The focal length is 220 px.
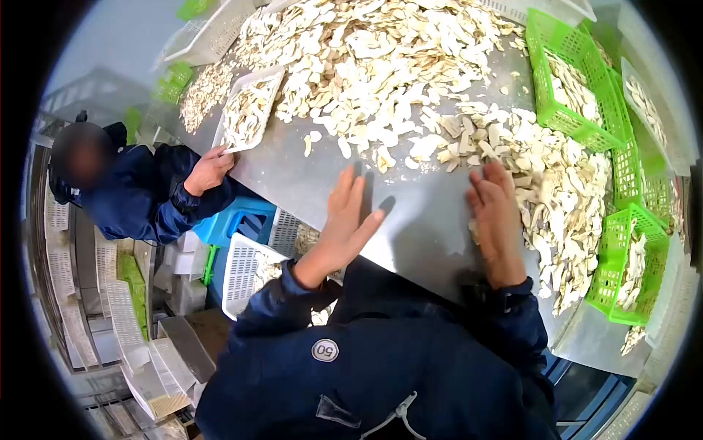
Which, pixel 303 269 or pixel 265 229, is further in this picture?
pixel 265 229

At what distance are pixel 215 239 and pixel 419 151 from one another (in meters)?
0.953

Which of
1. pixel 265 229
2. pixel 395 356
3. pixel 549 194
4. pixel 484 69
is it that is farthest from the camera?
pixel 265 229

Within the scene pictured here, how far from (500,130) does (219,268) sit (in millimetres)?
1978

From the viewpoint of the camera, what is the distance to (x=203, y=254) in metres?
1.407

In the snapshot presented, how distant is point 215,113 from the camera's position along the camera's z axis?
1.919 feet

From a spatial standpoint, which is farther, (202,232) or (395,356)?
(202,232)

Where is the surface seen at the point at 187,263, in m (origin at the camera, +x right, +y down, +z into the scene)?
(-1.324, 0.349, 1.270)

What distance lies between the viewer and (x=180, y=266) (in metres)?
1.224

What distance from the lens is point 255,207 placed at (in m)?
0.968

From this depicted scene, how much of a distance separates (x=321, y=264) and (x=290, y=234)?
844mm

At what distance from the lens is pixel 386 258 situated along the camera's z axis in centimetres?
38.0

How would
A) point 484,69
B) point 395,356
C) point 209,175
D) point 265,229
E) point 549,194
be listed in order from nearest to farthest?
point 395,356 → point 549,194 → point 484,69 → point 209,175 → point 265,229

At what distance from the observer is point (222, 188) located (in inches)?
30.05

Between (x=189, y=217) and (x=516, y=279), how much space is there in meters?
0.726

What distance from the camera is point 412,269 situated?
365mm

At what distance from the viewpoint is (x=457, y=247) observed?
0.347 m

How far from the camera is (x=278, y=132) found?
1.542ft

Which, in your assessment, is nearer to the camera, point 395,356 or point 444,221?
point 395,356

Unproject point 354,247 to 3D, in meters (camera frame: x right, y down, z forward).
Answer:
(-0.013, 0.041, 0.307)

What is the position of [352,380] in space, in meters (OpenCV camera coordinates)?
(-0.012, 0.164, 0.183)

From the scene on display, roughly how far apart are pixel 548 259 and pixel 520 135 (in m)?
0.232

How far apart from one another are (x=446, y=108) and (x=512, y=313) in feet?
1.231
